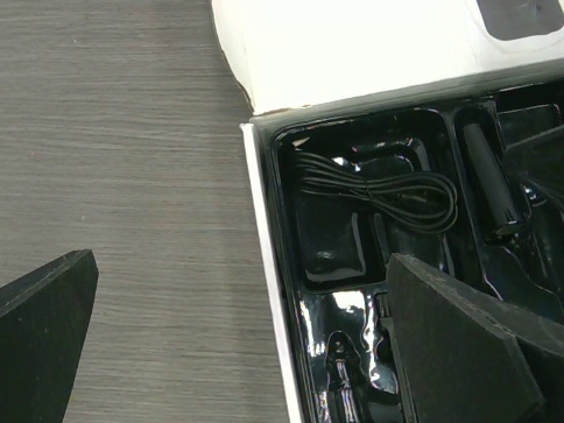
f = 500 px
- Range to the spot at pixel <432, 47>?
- Close to 293 millimetres.
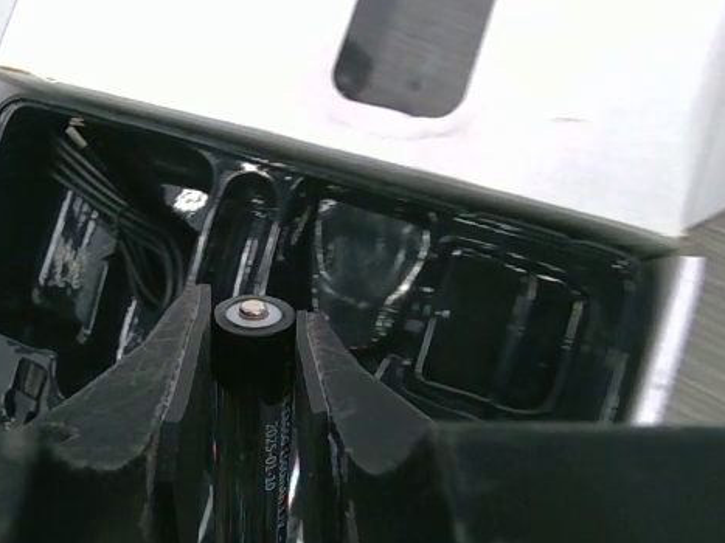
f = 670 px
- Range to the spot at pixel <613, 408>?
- Close to 208 millimetres.
